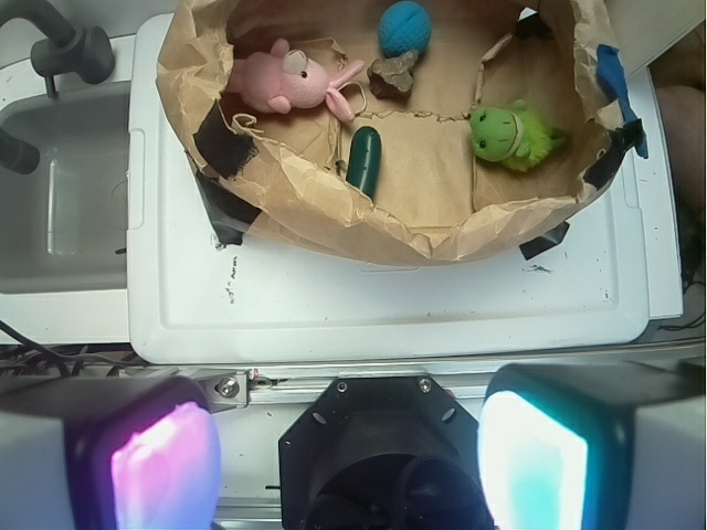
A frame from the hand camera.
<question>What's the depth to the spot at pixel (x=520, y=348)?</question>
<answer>274 mm.</answer>
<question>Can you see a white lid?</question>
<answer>Yes.</answer>
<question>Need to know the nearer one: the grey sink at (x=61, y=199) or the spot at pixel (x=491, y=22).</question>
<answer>The spot at pixel (x=491, y=22).</answer>
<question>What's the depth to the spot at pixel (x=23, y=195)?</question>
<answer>361 mm.</answer>
